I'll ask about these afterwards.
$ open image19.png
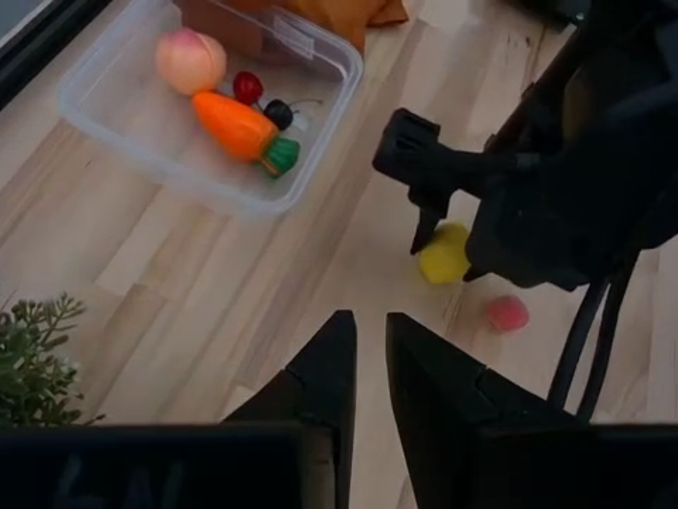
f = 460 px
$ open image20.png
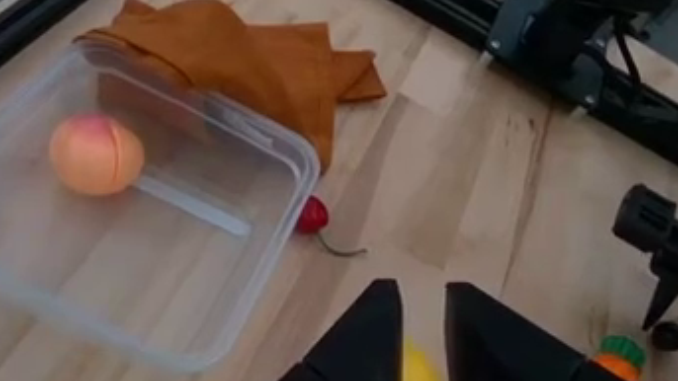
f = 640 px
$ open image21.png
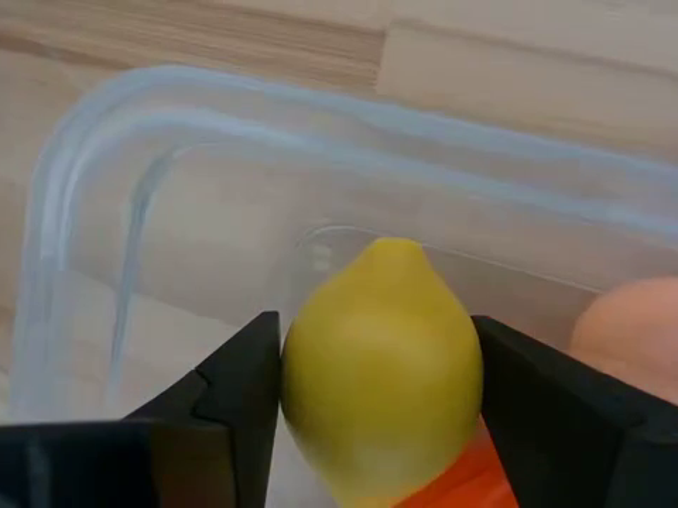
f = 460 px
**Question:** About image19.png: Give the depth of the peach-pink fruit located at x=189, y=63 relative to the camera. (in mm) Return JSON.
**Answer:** {"estimate_mm": 342}

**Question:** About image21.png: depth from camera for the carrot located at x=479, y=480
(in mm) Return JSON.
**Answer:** {"estimate_mm": 112}

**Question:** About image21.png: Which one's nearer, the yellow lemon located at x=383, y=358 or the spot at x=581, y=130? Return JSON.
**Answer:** {"estimate": "yellow lemon located at x=383, y=358"}

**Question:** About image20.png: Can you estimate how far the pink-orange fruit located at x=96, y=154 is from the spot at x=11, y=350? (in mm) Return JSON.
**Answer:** {"estimate_mm": 117}

